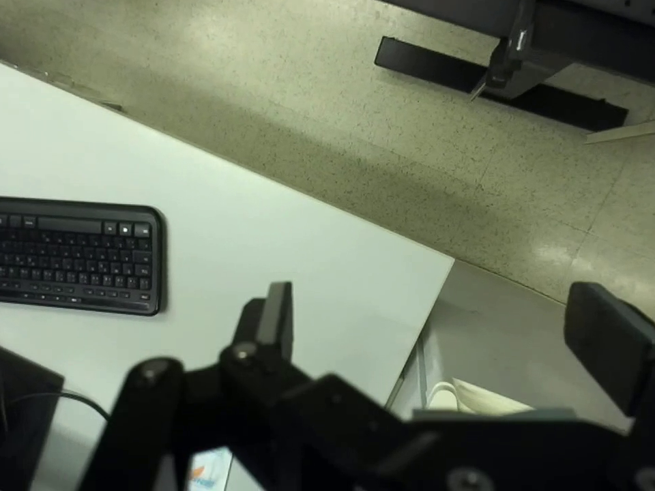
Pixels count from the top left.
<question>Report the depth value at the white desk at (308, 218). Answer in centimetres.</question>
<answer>From the lens, the white desk at (308, 218) is about 72.0 centimeters away.</answer>
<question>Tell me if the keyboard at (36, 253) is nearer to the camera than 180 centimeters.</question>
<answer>Yes.</answer>
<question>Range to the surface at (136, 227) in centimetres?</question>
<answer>Relative to the camera, the surface at (136, 227) sits at a depth of 75.7 centimeters.</answer>
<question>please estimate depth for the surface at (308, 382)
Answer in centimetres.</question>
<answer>The depth of the surface at (308, 382) is 9.8 centimeters.</answer>
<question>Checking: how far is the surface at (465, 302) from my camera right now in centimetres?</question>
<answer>The surface at (465, 302) has a depth from the camera of 100.1 centimeters.</answer>
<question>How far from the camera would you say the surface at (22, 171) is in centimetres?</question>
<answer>The estimated depth of the surface at (22, 171) from the camera is 79.2 centimeters.</answer>
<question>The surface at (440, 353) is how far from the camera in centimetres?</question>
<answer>The camera sees the surface at (440, 353) at a depth of 67.1 centimeters.</answer>
